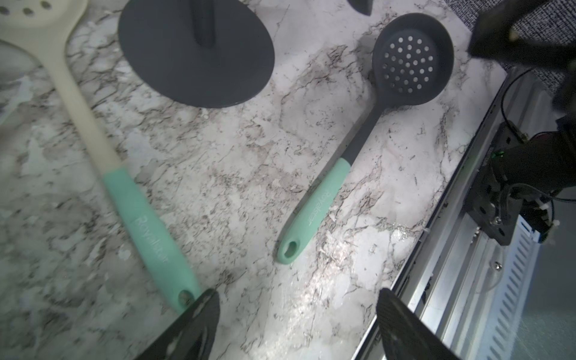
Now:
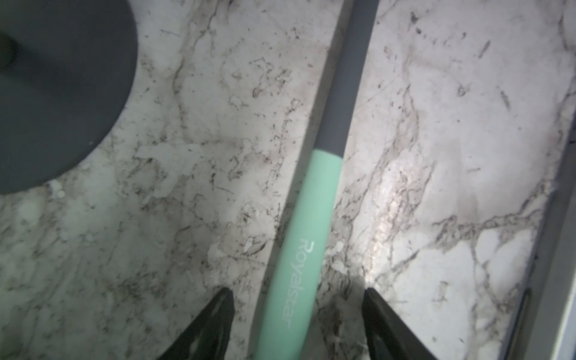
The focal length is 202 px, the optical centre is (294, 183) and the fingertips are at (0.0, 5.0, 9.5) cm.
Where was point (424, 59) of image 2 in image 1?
[389, 149]
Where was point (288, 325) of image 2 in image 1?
[309, 224]
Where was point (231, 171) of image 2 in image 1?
[296, 150]
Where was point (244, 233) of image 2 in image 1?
[293, 181]
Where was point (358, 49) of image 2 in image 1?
[367, 129]
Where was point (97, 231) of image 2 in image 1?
[218, 144]
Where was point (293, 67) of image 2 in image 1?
[337, 122]
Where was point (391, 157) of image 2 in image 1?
[367, 180]
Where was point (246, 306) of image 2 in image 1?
[283, 215]
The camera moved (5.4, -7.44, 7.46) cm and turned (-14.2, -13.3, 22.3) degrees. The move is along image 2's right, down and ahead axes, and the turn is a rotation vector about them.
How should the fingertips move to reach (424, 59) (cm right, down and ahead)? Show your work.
Same point in image 1: (389, 149)
Lens distortion: small, but non-square pixels can throw off triangulation
Depth: about 10.6 cm
Right of the camera: about 6.9 cm
Down from the camera: about -6.1 cm
Offset = (right, down, depth) - fingertips = (6.9, -6.1, 10.6) - (0.0, 5.0, 9.5) = (6.9, -11.1, 1.1) cm
Would the fingertips close on that exact spot? no
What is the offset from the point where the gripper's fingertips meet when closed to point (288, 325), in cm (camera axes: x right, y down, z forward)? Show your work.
Same point in image 1: (309, 224)
Lens distortion: small
Without the rotation = (309, 224) rotated by (14.2, 13.3, -22.3) degrees = (362, 157)
Shift in y = 157 - 325 = -168 px
Pixels from centre = 157 - 183 = -26 px
Depth = (focal length * move down - pixels from centre * move ahead) / shift = (202 * (-7.44) - (-26) * 7.46) / (-168) = (-1502.88 - (-193.96)) / (-168) = -1308.92 / (-168) = 7.8 cm
Right of the camera: about -0.2 cm
Down from the camera: about 5.2 cm
Offset = (right, down, depth) - fingertips = (-0.2, 5.2, 7.8) - (0.0, 5.0, 9.5) = (-0.2, 0.2, -1.7) cm
Would the fingertips close on that exact spot? yes
